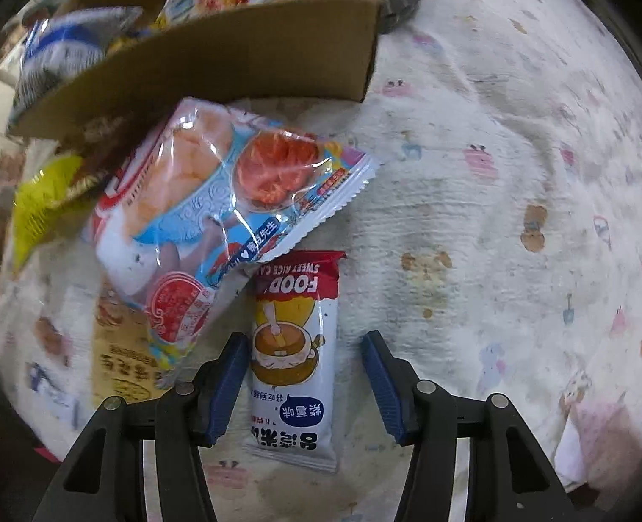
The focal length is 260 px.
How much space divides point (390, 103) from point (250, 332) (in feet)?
0.478

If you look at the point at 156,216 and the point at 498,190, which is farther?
the point at 498,190

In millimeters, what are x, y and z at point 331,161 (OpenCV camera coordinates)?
(5, -40, 100)

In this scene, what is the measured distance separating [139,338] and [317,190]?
0.116m

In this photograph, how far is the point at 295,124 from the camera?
0.131 meters

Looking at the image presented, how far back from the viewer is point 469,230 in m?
0.110

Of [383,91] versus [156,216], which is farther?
[383,91]

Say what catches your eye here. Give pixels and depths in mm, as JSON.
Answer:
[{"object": "rice cake packet", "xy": [293, 363], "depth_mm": 95}]

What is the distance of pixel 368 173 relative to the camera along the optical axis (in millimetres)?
103

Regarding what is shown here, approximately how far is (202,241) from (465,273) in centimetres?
10.9

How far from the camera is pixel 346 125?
127 millimetres

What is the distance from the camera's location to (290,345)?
0.096 meters

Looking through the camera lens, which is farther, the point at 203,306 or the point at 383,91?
the point at 383,91

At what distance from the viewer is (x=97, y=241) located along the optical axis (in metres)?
0.077

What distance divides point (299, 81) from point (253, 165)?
0.217 feet

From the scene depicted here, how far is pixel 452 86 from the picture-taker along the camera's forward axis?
0.134 meters

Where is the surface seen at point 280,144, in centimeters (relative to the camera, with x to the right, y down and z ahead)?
(-1.5, -4.6, 9.4)

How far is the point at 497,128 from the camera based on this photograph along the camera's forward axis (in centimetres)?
12.2
